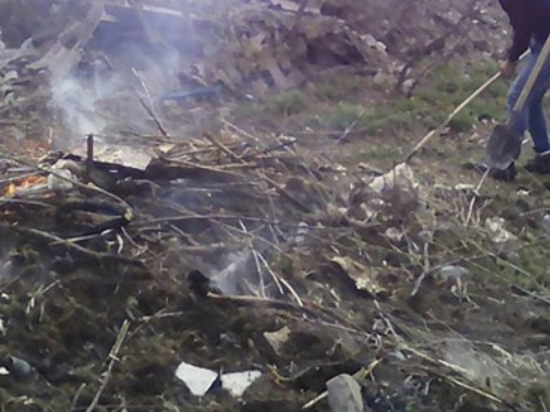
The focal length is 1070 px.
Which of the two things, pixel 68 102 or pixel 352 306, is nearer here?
pixel 352 306

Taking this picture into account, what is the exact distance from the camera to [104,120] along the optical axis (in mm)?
7935

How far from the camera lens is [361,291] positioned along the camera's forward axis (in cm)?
497

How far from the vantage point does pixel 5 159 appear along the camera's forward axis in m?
5.63

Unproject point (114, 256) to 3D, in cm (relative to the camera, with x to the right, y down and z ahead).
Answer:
(-72, 23, 483)

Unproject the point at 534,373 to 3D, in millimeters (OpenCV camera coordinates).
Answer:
(1070, 692, 4399)

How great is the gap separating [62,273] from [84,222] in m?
0.31

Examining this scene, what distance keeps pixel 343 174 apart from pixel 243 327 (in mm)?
1944

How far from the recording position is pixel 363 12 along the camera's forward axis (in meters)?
10.1

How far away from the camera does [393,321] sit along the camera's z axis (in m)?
4.78

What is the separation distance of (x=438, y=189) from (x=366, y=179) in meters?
0.46

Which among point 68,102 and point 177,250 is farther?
point 68,102

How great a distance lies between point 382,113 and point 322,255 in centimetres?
377

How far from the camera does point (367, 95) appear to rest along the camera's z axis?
928 centimetres

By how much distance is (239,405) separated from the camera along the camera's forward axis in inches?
164

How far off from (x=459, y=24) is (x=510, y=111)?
293 centimetres

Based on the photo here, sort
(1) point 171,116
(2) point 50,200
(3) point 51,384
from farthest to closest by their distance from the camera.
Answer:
(1) point 171,116
(2) point 50,200
(3) point 51,384

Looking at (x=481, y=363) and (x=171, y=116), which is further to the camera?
(x=171, y=116)

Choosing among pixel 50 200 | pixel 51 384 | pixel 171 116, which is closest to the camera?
pixel 51 384

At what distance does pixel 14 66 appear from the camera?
898 centimetres

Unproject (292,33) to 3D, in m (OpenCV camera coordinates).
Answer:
(0.16, -1.55, 9.53)

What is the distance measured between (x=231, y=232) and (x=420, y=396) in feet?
4.66

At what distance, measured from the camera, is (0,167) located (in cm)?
555
